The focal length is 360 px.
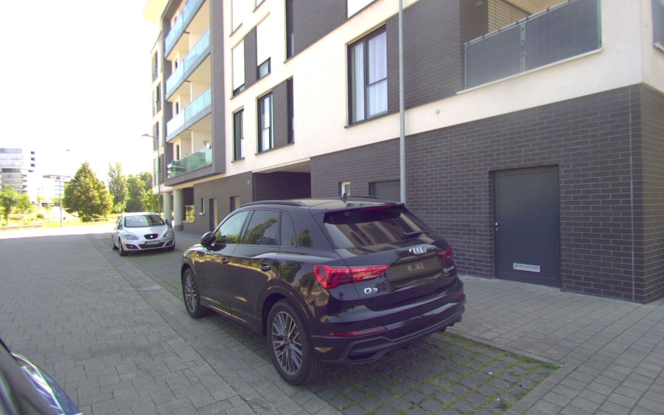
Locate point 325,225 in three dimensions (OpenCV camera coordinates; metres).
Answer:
(-0.06, 0.15, 3.08)

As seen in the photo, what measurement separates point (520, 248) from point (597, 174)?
1678 millimetres

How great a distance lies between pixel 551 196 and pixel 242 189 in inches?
492

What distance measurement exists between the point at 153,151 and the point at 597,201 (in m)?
32.9

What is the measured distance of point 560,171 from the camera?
590 centimetres

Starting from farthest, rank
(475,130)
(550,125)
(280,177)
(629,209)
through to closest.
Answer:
1. (280,177)
2. (475,130)
3. (550,125)
4. (629,209)

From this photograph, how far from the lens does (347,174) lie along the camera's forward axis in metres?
10.2

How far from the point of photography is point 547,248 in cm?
612

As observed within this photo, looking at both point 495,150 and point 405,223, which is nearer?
point 405,223

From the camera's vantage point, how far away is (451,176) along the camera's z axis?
24.3ft

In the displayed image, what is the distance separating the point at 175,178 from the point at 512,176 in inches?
839

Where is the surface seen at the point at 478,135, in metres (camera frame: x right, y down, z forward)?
(2.81, -1.35, 6.93)

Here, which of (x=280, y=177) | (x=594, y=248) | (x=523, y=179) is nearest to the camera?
(x=594, y=248)

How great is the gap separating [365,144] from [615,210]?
5.59 m

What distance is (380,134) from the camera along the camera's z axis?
352 inches

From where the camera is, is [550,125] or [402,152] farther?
[402,152]

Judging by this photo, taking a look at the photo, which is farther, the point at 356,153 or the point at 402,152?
the point at 356,153

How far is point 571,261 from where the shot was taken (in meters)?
5.64

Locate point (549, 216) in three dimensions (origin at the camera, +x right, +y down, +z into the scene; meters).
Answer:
(3.64, 0.14, 6.06)

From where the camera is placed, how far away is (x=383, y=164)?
8.97 meters

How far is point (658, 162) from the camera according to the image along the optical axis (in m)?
5.14

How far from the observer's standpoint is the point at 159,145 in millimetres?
28989

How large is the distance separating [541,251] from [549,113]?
7.45 feet
